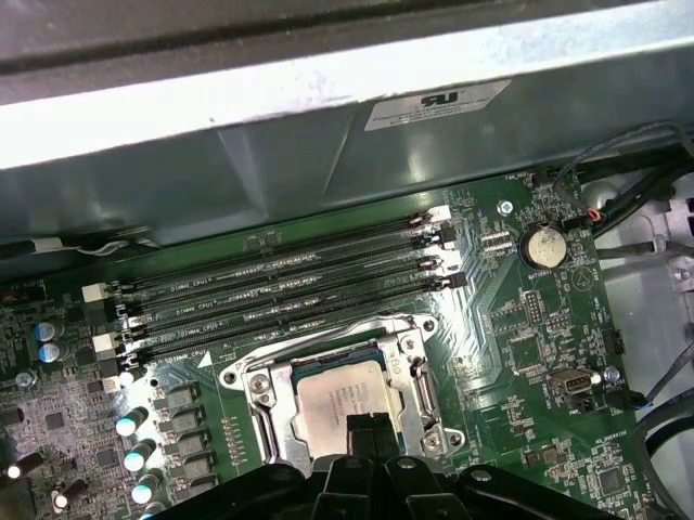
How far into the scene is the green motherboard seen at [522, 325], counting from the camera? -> Around 211 millimetres
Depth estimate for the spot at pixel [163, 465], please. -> Around 186 millimetres
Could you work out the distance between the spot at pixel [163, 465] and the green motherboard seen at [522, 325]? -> Around 178 millimetres
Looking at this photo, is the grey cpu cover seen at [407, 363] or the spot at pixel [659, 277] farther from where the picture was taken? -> The spot at pixel [659, 277]
